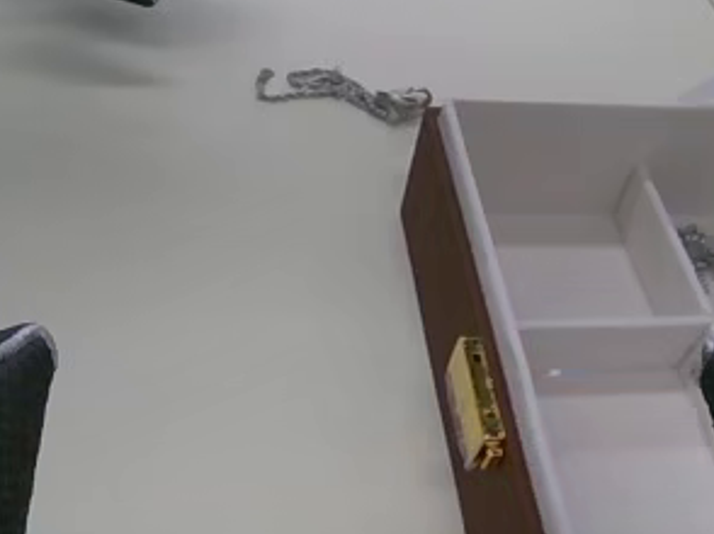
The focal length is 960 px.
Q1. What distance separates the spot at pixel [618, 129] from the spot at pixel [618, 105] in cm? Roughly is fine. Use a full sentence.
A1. The estimated distance from the spot at pixel [618, 105] to the spot at pixel [618, 129] is 1 centimetre.

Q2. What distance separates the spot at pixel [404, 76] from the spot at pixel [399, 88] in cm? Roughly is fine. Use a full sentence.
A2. The estimated distance from the spot at pixel [399, 88] to the spot at pixel [404, 76] is 1 centimetre.

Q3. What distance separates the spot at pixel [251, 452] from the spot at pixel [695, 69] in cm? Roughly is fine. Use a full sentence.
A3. The estimated distance from the spot at pixel [695, 69] to the spot at pixel [251, 452] is 30 centimetres.

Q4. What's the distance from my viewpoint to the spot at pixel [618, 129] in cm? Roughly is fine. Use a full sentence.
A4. The scene depth at the spot at pixel [618, 129] is 35 centimetres.

